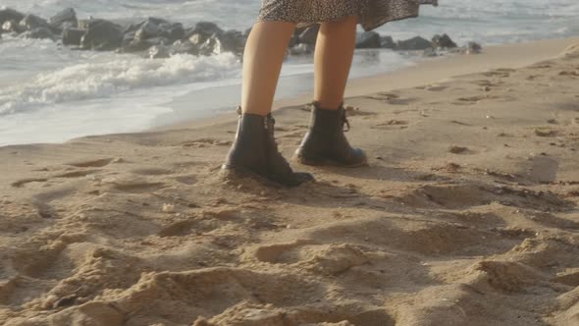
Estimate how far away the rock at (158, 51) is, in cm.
991.4
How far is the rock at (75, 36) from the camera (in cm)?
1100.0
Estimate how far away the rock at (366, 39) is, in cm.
1043.8
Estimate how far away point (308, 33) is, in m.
10.93
